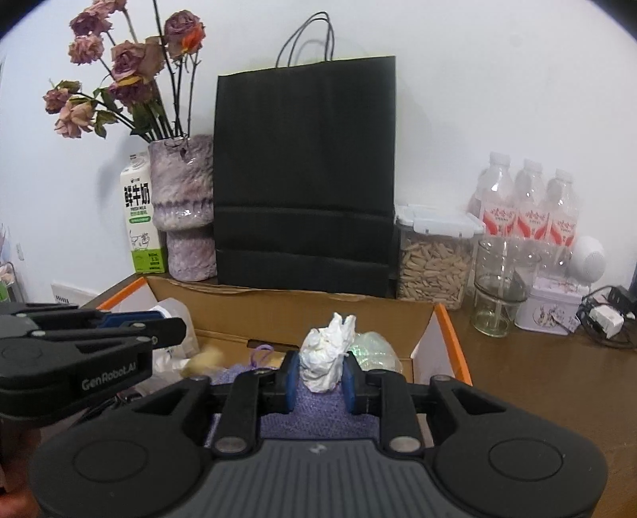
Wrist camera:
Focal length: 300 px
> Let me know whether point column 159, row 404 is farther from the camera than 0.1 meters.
no
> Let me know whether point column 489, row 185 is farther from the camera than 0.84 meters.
no
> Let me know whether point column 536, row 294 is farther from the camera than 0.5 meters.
no
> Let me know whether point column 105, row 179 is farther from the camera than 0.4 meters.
yes
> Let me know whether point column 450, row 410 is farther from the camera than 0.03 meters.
yes
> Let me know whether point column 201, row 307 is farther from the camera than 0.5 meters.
no
